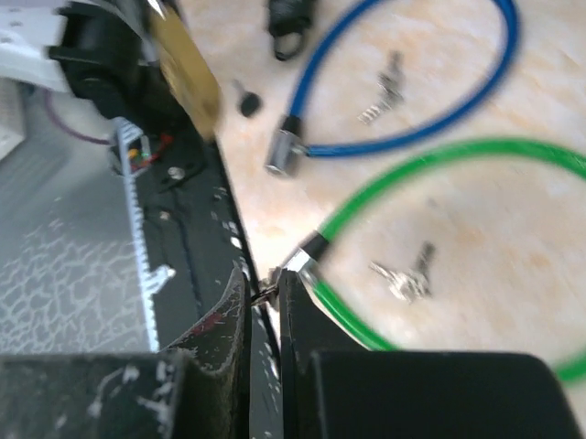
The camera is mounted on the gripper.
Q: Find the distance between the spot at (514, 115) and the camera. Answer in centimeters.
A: approximately 31.2 cm
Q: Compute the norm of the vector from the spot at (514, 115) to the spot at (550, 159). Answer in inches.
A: approximately 1.9 in
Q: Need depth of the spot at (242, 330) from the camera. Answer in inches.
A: approximately 3.5 in
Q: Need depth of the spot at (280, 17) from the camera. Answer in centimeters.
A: approximately 42.3 cm
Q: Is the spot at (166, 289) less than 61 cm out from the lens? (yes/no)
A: yes
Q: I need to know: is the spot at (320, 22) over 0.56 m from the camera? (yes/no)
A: no
